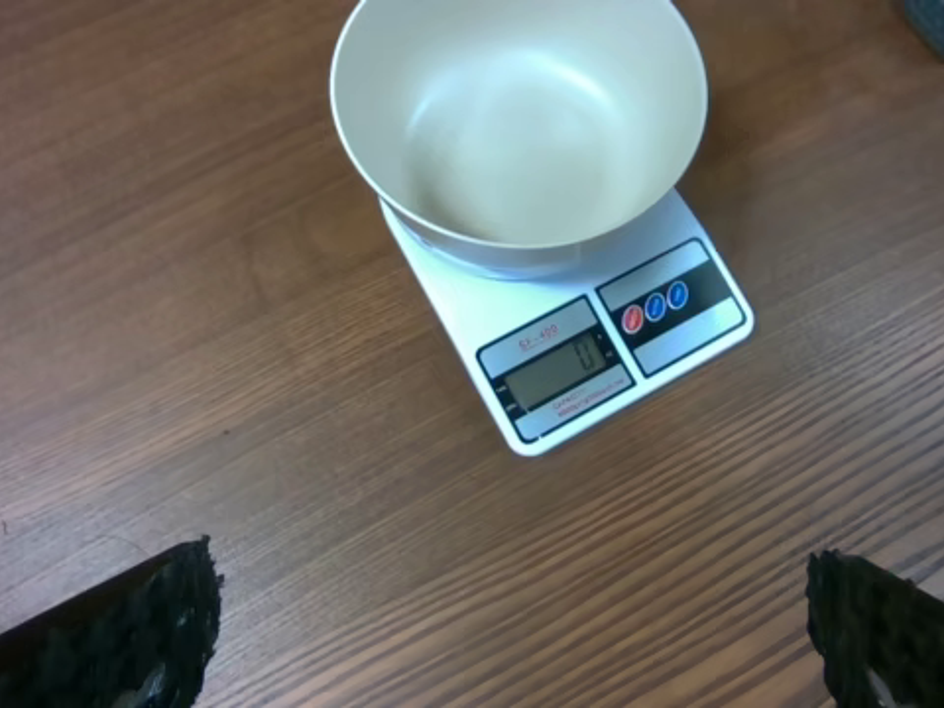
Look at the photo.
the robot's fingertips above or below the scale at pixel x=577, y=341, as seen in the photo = below
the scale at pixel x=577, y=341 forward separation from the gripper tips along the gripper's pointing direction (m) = 0.233
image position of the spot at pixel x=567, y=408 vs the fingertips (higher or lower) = higher
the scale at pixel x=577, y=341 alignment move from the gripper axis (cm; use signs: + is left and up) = [-2.5, -6.8]
